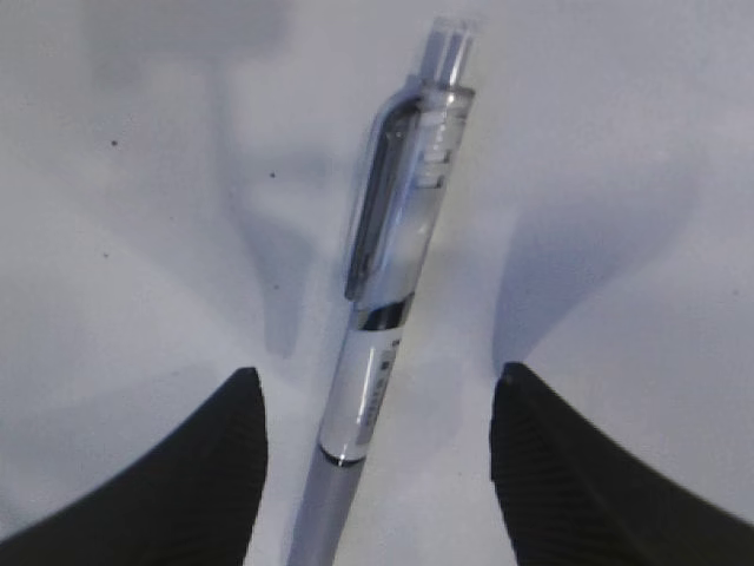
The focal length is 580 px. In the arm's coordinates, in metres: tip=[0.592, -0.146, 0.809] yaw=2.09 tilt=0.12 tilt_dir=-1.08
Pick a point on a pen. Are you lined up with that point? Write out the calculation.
Pen: at (395, 284)
Spot straight below the gripper: (375, 370)
Gap right in the image: about 0.004 m
Gap up in the image: about 0.019 m
Image right, in the arm's axes = (cos(yaw), sin(yaw)) = (cos(2.09), sin(2.09)) = (-0.496, 0.868)
Image up, in the arm's axes = (-sin(yaw), cos(yaw)) = (-0.868, -0.496)
Move = gap right * image right + gap up * image up = 0.004 * (-0.496, 0.868) + 0.019 * (-0.868, -0.496) = (-0.018, -0.006) m
Target = tip + move = (0.592, -0.146) + (-0.018, -0.006) = (0.574, -0.152) m
Distance to move = sqrt((-0.018)^2 + (-0.006)^2) = 0.019 m
Lined up (within 0.02 m)? 0.019 < 0.02, so yes
